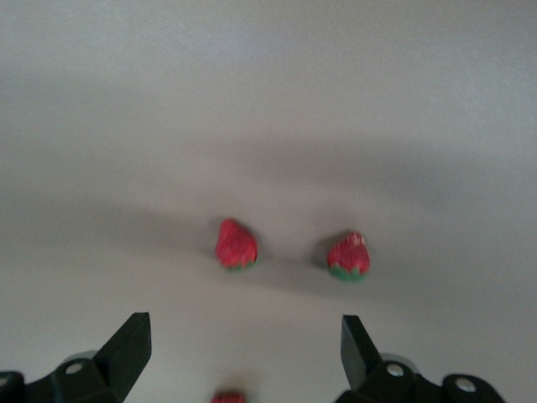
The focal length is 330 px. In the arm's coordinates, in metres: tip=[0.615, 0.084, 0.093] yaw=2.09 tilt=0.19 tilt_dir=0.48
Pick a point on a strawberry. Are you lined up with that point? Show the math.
Strawberry: at (347, 259)
Going straight down, the gripper lands at: (255, 253)
Error right in the picture ≈ 0.067 m
Error up in the picture ≈ -0.004 m
Picture right, in the arm's axes = (cos(yaw), sin(yaw)) = (cos(2.09), sin(2.09)) = (-0.496, 0.868)
Picture up, in the arm's axes = (-sin(yaw), cos(yaw)) = (-0.868, -0.496)
Move = error right · picture right + error up · picture up = 0.067 · (-0.496, 0.868) + (-0.004) · (-0.868, -0.496) = (-0.030, 0.060) m
New position = tip + move = (0.615, 0.084) + (-0.030, 0.060) = (0.585, 0.144) m
Distance to move = √((-0.030)² + 0.060²) = 0.067 m
Lined up (within 0.02 m)? 0.067 ≥ 0.02, so no
